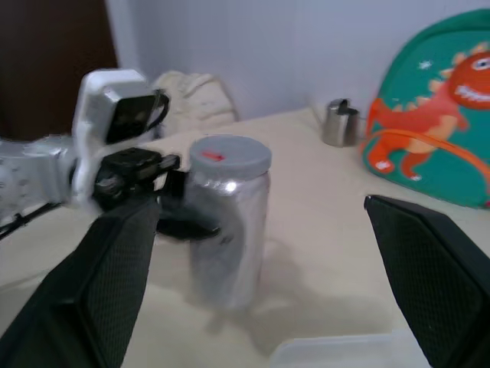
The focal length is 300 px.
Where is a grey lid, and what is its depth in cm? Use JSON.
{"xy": [222, 156], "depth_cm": 22.0}
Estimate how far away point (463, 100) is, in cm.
42.8
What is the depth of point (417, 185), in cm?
47.5
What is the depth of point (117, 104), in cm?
19.9
